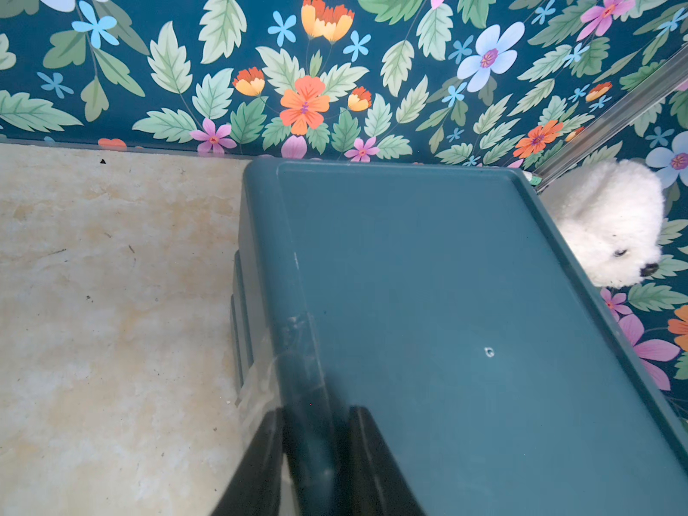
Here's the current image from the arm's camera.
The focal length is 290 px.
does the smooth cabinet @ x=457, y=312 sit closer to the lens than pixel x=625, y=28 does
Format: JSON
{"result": true}

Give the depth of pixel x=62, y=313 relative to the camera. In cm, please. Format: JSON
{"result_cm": 24.7}

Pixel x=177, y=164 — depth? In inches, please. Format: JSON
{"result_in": 14.3}

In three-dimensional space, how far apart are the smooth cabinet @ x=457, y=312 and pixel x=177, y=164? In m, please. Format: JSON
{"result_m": 0.380}

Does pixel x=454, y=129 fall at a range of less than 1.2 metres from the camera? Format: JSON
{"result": true}

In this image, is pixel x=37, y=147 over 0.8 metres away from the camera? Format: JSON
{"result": false}

